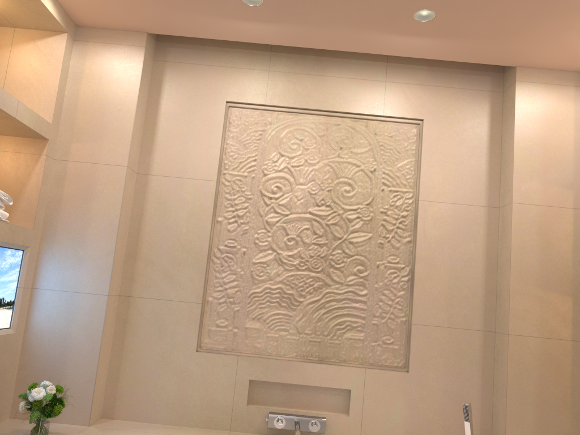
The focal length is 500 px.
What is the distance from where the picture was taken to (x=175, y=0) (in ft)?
7.54

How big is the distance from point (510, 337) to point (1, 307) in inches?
91.7

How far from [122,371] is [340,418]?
1103 millimetres

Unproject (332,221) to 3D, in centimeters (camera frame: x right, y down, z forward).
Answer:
(22, 2, 265)

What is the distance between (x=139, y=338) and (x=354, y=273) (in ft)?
3.74

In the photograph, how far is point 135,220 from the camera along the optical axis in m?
2.62

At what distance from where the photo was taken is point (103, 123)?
2.54 meters

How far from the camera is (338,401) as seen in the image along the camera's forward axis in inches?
99.3

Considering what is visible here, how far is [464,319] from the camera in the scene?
2.55 meters

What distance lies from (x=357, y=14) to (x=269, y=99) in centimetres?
67

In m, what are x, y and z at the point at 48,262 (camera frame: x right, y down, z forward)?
(-1.17, 0.22, 2.43)

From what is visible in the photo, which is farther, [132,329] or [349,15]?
[132,329]

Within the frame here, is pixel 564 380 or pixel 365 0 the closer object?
pixel 365 0

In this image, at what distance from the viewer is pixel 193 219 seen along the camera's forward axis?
2.62 meters

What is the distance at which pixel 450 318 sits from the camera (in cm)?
255

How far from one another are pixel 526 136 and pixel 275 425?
1898 millimetres

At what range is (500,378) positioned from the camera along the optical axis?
242 centimetres

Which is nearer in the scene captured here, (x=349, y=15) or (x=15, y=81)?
(x=349, y=15)

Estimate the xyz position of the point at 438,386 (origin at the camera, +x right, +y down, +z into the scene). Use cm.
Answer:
(74, 84, 250)

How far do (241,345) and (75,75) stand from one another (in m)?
1.62

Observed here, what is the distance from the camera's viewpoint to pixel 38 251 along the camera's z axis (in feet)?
8.01
